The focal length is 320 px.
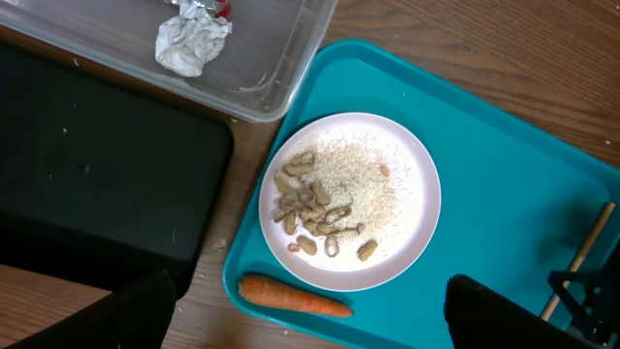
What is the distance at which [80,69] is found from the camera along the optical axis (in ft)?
0.935

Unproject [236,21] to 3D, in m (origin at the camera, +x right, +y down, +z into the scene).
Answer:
(-0.069, -0.143, 0.292)

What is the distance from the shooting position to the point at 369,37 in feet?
1.016

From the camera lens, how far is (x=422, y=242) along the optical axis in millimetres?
334

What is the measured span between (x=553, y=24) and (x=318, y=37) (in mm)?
284

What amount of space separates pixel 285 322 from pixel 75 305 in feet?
0.729

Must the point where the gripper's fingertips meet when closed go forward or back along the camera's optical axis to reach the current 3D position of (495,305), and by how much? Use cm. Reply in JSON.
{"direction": "back", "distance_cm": 2.4}

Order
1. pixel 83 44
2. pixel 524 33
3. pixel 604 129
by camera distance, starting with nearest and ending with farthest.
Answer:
pixel 83 44
pixel 524 33
pixel 604 129

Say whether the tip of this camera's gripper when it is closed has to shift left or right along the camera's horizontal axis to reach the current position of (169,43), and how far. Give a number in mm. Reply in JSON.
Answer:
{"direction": "left", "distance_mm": 116}

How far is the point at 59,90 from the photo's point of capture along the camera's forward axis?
0.285 metres

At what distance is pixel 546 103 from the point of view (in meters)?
0.342

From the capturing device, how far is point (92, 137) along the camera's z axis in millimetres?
296

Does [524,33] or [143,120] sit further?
[524,33]

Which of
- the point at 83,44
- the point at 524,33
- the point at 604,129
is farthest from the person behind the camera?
the point at 604,129

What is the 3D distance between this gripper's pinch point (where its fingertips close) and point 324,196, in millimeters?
216

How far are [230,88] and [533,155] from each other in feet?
1.104

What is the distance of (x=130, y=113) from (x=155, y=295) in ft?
0.866

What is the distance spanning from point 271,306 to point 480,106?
30.0 cm

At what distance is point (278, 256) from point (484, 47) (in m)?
0.304

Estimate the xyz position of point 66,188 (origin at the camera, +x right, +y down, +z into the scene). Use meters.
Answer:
(-0.237, 0.013, 0.302)

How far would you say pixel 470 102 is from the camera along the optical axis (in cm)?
31.9

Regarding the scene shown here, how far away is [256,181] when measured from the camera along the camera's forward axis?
0.325 m

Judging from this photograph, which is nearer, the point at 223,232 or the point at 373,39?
the point at 373,39

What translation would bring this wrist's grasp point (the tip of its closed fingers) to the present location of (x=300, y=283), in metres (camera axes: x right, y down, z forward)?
(-0.010, 0.085, 0.251)

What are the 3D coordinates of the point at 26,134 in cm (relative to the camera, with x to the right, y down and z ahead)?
(-26.4, -3.8, 28.9)

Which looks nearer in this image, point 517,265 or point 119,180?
point 119,180

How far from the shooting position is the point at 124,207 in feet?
1.022
